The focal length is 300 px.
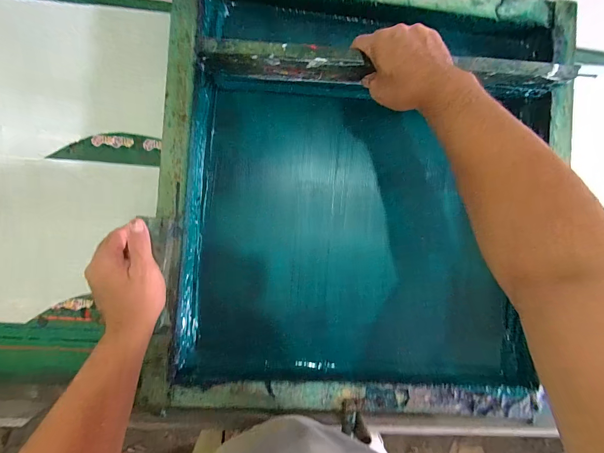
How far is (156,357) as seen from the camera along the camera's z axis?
41.2cm

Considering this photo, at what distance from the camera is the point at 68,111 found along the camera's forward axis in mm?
463

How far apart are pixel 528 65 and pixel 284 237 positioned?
1.374ft

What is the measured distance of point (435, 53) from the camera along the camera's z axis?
346 mm

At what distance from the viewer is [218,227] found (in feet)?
1.54

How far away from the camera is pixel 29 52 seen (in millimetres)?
462

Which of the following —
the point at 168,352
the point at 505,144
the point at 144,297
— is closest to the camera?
the point at 505,144

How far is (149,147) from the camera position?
464 mm

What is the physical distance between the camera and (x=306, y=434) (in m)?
0.34

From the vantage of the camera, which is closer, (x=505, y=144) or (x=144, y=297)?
(x=505, y=144)

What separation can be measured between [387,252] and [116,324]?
1.278ft

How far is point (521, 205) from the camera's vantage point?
0.26 meters

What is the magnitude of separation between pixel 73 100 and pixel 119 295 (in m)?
0.34

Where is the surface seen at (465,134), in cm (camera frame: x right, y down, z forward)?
(16.6, -9.3, 30.1)

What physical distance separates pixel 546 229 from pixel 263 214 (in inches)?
14.05

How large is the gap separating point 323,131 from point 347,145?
4.5 cm

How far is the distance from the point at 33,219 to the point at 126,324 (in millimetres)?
282

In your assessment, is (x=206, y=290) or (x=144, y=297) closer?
(x=144, y=297)

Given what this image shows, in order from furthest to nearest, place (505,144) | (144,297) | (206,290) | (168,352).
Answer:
(206,290) > (168,352) > (144,297) > (505,144)

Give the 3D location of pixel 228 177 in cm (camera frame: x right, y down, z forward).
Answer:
(-11.9, -7.9, 47.7)

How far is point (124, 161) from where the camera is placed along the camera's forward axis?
0.46 metres

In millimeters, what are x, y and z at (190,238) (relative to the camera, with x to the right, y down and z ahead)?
(-169, 18, 447)
